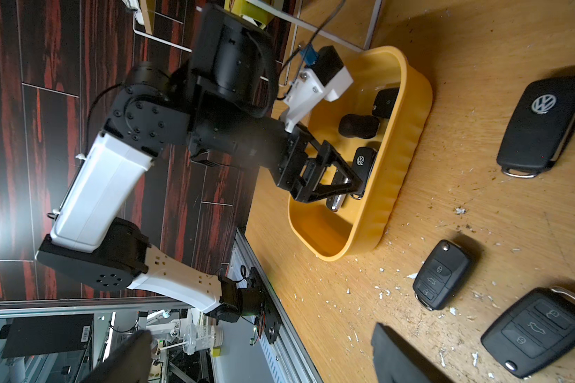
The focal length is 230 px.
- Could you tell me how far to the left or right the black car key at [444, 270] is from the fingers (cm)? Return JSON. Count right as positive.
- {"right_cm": 17.6}
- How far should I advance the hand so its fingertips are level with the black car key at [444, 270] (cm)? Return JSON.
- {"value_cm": 11.2}
